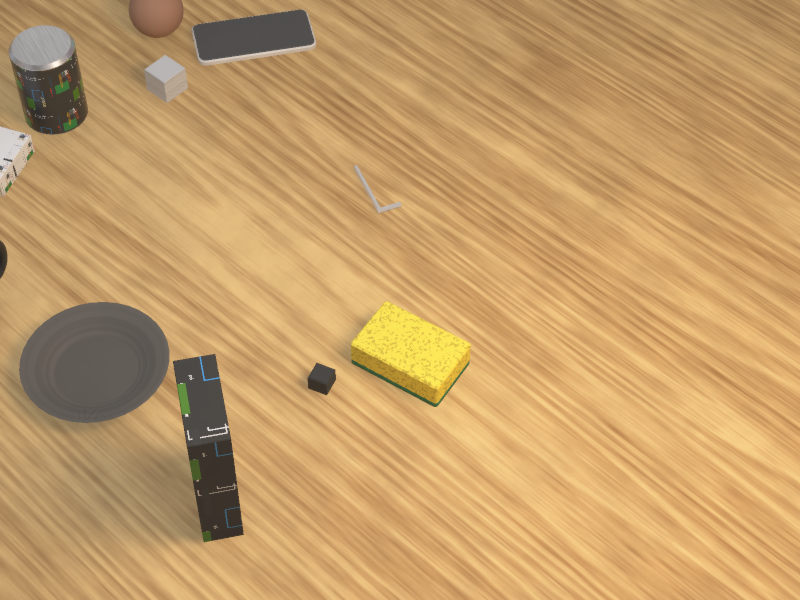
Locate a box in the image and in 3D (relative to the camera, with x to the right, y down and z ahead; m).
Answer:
(209, 447), at (-0.166, 0.128, 1.314)

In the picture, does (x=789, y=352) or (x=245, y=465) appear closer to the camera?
(x=245, y=465)

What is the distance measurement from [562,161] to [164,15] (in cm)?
51.3

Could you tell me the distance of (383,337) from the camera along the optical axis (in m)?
1.549

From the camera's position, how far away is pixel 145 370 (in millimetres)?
1551

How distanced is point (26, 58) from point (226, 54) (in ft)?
0.854

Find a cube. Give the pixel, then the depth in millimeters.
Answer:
[321,379], 1532 millimeters

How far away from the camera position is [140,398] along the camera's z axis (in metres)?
1.519

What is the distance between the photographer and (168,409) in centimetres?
153.2

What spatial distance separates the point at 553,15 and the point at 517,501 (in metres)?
0.712

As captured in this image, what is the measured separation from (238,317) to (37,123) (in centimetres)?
36.4

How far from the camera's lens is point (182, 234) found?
65.98 inches

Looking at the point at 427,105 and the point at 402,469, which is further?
the point at 427,105

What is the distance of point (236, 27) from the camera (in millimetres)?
1874

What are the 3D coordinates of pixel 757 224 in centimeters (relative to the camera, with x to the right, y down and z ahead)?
(40.2, -8.5, 169.9)

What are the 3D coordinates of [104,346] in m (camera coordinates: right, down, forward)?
(-0.308, 0.048, 1.574)

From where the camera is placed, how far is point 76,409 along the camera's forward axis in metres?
1.517

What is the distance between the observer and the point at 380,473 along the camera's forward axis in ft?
4.886

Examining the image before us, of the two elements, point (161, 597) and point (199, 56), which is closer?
point (161, 597)
